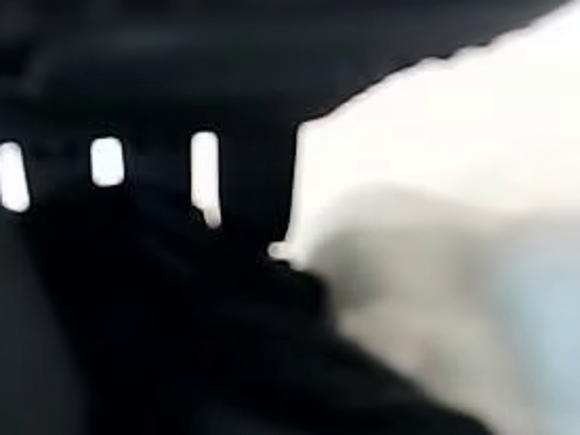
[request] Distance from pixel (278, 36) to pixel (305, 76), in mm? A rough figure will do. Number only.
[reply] 8
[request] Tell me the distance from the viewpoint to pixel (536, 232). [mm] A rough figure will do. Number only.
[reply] 166
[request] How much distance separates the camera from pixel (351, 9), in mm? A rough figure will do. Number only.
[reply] 70
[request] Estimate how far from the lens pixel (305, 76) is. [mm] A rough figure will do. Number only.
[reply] 72
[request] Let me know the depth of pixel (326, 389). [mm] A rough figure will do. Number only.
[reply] 77
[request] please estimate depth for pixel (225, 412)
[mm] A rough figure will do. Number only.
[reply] 73
